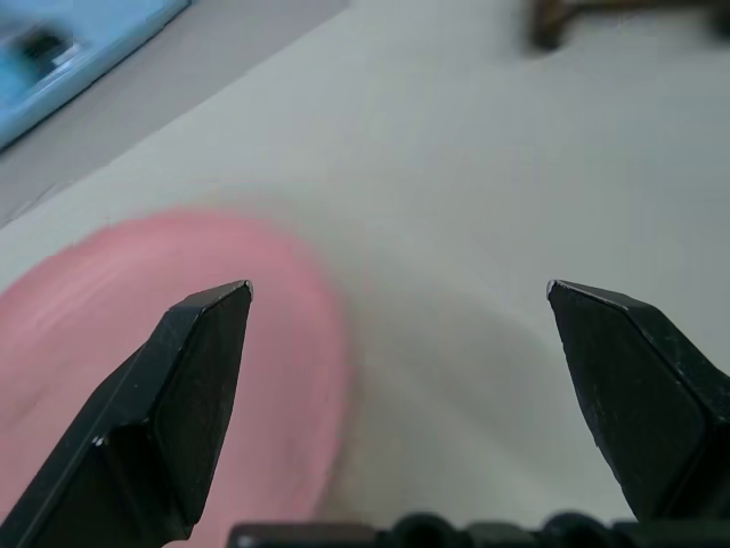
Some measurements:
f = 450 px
<question>How far is the surface at [201, 496] from me, looking through this camera? (in mm)</question>
<answer>72 mm</answer>
<question>Give the depth of the surface at [155, 136] relative to the camera. (in mm)</question>
<answer>322 mm</answer>
<question>Quick one: depth of the surface at [134, 145]? (in mm)</question>
<answer>323 mm</answer>
